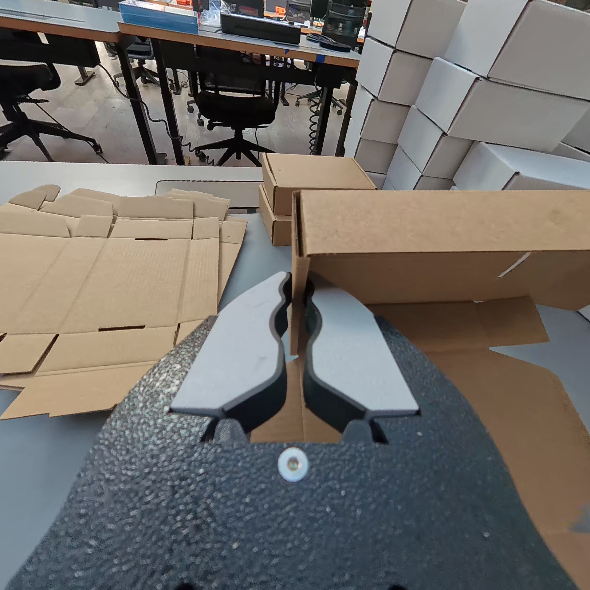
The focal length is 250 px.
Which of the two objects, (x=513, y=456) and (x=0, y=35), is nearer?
(x=513, y=456)

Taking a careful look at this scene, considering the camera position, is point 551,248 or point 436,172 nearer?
point 551,248

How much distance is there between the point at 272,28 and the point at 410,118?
4.734ft

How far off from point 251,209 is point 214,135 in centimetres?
258.2

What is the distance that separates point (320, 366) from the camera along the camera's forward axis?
74 mm

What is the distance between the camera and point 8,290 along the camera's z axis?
9.94 inches

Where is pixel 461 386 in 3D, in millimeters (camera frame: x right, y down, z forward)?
(112, 62, 167)

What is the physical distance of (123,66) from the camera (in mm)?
1352

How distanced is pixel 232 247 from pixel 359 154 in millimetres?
294

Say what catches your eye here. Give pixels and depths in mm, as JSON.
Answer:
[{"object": "grey worktop", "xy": [48, 472], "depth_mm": 179}, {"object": "box", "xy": [447, 223], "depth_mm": 101}]

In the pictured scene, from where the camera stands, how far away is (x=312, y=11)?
10.152 ft

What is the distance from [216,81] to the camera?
177.4 cm

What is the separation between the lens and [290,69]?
134.4 centimetres

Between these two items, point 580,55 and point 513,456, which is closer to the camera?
point 513,456

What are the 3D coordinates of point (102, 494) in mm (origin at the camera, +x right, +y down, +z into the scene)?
(-37, 39, 48)

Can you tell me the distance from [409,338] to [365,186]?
25.9 centimetres

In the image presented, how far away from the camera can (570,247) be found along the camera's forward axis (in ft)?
0.32

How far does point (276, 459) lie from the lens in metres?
0.05
